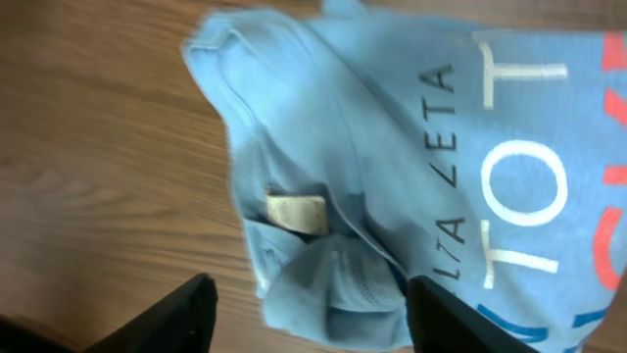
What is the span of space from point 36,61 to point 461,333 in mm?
332

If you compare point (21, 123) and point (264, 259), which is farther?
point (21, 123)

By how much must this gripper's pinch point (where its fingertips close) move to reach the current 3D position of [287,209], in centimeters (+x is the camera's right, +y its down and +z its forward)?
(-1.4, -1.4, 10.1)

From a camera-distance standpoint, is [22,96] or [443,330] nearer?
[443,330]

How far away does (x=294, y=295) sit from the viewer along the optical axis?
158 millimetres

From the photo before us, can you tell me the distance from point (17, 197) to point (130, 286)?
0.14 metres

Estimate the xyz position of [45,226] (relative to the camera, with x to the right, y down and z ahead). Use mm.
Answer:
(-250, 49, 296)

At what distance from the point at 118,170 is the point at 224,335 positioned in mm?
169

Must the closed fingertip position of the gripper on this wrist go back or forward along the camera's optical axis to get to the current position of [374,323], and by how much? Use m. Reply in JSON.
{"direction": "forward", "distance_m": 0.067}

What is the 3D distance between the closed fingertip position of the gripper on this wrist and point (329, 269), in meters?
0.07

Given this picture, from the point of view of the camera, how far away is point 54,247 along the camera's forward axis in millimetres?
301

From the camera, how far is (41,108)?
0.26 m

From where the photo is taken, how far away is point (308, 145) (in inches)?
7.38

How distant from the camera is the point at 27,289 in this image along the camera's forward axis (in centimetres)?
32.6

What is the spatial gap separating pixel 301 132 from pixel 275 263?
92 millimetres

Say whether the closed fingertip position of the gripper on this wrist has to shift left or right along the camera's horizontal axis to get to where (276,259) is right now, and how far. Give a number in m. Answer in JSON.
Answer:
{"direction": "left", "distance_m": 0.023}

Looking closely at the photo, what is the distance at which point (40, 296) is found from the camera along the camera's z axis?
324 millimetres

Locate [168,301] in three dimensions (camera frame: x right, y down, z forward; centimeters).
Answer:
(-3.3, 2.9, 7.3)

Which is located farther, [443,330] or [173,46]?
[173,46]

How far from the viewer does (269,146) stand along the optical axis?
196 mm

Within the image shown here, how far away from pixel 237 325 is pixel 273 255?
10.1 centimetres

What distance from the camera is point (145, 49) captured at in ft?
0.74

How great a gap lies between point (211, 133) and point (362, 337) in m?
0.17

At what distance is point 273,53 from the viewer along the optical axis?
7.21 inches

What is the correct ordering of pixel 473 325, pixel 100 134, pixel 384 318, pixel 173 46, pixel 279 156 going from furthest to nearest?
pixel 100 134 → pixel 173 46 → pixel 279 156 → pixel 384 318 → pixel 473 325

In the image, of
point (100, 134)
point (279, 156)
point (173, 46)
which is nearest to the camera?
point (279, 156)

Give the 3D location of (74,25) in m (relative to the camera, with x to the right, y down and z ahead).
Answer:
(-0.174, -0.110, 0.233)
